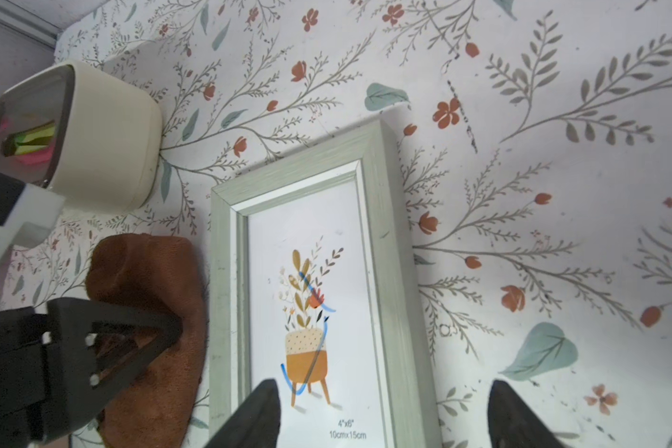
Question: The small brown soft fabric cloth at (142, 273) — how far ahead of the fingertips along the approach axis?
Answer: Something like 13.2 cm.

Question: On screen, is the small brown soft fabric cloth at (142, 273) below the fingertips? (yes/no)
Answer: No.

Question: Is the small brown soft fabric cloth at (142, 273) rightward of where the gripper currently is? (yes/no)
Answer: No.

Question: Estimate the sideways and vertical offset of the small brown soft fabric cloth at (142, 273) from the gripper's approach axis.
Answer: Shift 18.3 cm to the left and 5.2 cm down.

